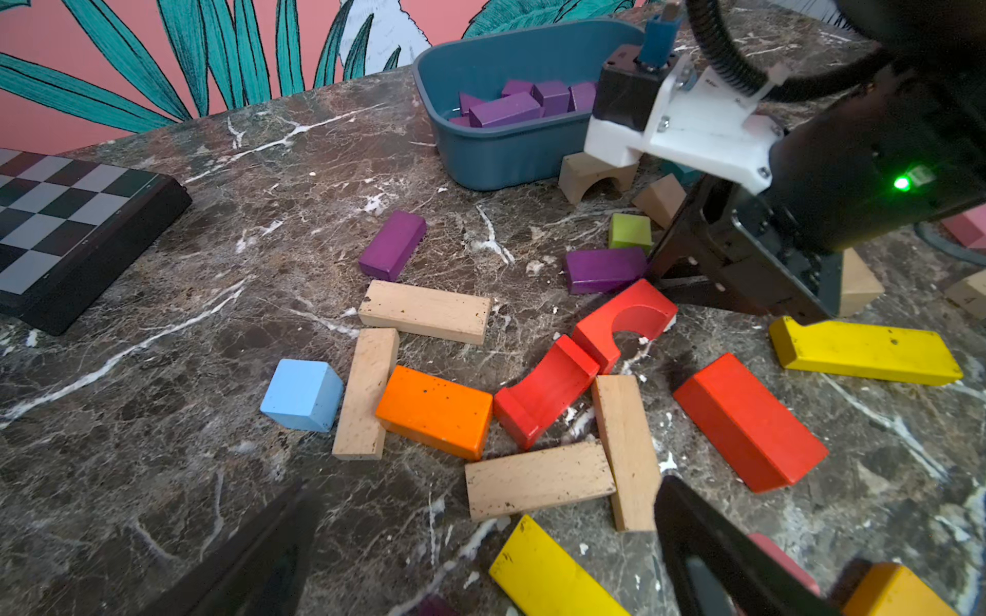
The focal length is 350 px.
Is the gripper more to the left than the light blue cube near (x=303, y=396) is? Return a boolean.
false
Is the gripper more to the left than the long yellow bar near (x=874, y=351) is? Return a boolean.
true
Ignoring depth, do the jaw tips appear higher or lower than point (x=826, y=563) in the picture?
In the picture, the jaw tips appear higher than point (x=826, y=563).
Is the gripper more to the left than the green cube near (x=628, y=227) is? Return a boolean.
true
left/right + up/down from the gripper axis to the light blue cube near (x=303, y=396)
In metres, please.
It's 0.100 m to the left and 0.043 m down.
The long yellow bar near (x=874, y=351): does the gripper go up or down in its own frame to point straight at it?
To aim directly at the long yellow bar near (x=874, y=351), the end effector must shift, in its own frame, down.
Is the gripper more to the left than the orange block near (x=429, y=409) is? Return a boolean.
false
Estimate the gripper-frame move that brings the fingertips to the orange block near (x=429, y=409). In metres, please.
The TCP reaches the orange block near (x=429, y=409) after a tool-frame translation of 0.029 m to the left, 0.046 m down and 0.078 m forward.
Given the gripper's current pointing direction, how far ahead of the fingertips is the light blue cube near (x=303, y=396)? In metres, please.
0.085 m along the approach axis.
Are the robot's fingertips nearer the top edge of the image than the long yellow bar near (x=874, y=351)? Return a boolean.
False.
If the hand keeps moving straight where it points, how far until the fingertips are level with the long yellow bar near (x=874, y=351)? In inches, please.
It's 4.4 in.
